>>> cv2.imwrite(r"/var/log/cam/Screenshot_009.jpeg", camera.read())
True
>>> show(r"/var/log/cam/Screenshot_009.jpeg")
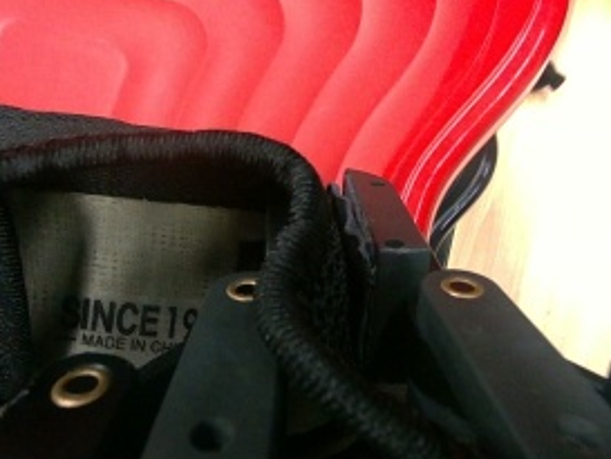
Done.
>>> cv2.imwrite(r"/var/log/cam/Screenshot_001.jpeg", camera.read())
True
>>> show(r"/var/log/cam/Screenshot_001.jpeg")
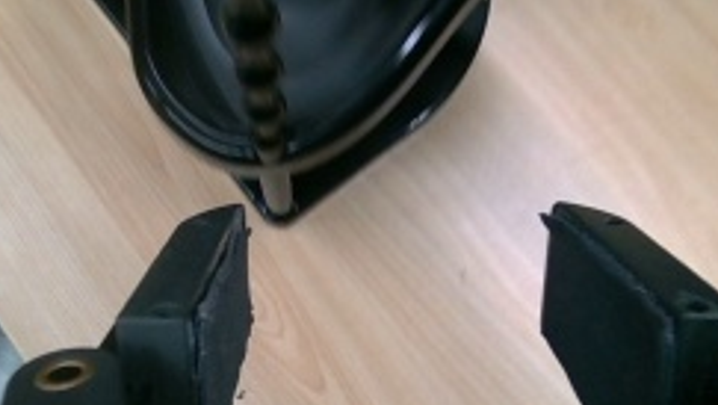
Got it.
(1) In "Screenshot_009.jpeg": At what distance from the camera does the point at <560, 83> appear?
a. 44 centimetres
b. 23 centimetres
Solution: a. 44 centimetres
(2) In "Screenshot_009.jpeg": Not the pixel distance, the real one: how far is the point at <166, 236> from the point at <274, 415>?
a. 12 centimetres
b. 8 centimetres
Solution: b. 8 centimetres
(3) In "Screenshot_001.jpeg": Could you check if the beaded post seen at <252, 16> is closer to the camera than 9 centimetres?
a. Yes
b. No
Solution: b. No
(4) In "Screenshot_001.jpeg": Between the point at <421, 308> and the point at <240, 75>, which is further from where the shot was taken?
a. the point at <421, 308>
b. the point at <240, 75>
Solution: a. the point at <421, 308>
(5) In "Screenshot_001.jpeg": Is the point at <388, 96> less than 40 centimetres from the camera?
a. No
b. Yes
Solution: b. Yes
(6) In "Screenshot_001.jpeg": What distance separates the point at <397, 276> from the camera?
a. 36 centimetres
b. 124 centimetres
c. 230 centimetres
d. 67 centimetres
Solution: a. 36 centimetres
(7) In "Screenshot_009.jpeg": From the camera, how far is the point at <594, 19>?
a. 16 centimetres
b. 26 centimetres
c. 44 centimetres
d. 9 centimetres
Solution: c. 44 centimetres
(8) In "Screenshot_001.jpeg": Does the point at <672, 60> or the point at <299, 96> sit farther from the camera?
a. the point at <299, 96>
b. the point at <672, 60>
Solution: b. the point at <672, 60>
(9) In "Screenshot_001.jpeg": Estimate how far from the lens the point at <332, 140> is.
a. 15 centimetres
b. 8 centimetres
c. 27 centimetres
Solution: c. 27 centimetres
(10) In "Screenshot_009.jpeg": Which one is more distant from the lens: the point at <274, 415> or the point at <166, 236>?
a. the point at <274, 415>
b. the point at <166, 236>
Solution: b. the point at <166, 236>
